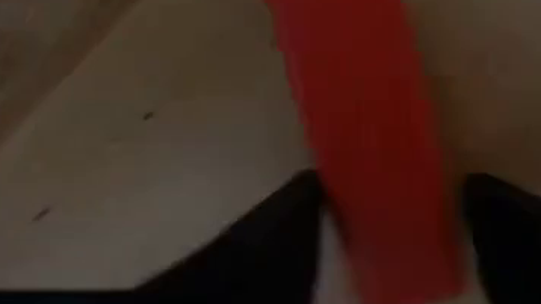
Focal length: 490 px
Operator: I need to know: is the spot at column 67, row 136 over 16 cm from the camera?
Robot: No
Operator: Estimate the depth separation of the spot at column 23, row 244 relative to the spot at column 472, row 276.
Robot: 2.9 cm
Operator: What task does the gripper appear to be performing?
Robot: Grasping a long block
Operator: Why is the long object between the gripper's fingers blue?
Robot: The long object between the gripper's fingers is red, not blue.
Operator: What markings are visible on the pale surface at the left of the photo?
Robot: Small dark specks
